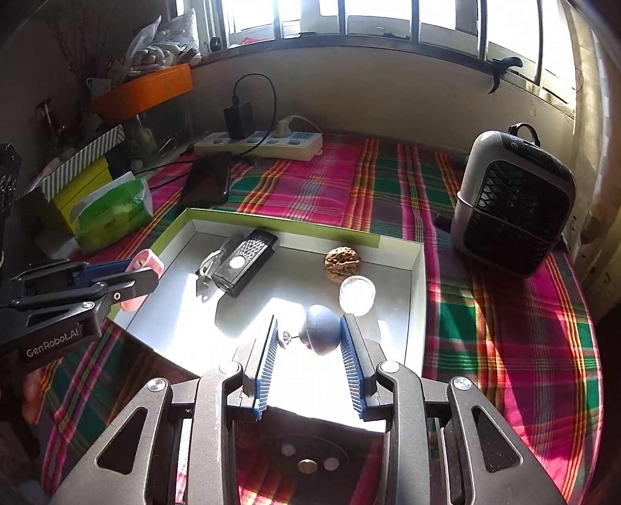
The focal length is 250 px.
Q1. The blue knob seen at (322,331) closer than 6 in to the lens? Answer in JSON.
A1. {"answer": true}

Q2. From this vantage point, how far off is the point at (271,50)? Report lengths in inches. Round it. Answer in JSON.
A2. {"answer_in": 15}

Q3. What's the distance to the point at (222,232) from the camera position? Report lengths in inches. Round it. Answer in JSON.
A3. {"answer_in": 10}

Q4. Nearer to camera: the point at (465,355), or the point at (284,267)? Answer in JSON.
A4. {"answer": "point at (465,355)"}

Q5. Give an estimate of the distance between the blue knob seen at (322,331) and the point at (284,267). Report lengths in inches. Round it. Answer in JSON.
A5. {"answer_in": 5}

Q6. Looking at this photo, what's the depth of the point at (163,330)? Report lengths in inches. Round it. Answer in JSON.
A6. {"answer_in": 7}

